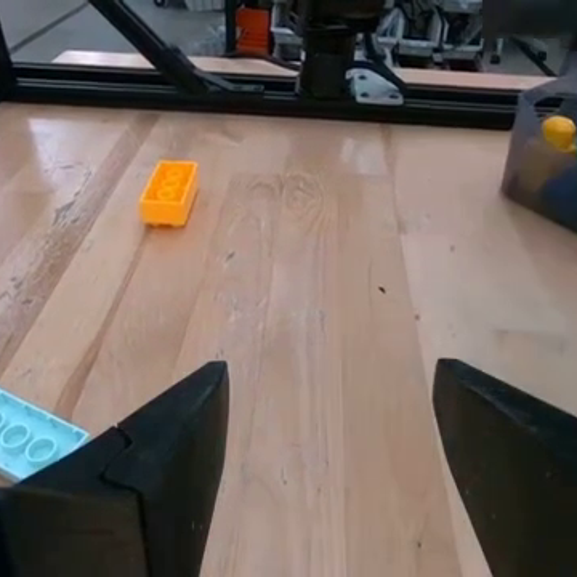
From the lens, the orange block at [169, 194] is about 39.1 centimetres away.
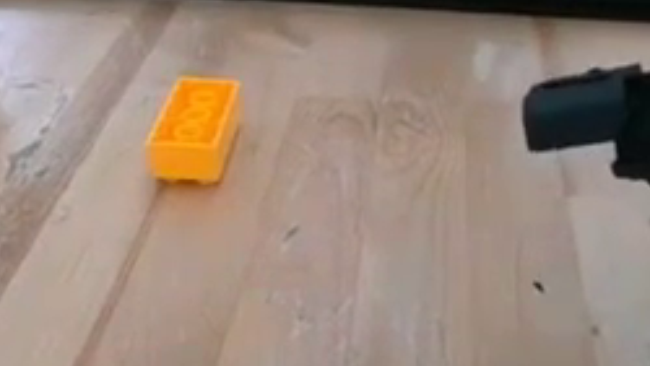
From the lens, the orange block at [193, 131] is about 39.2 centimetres away.
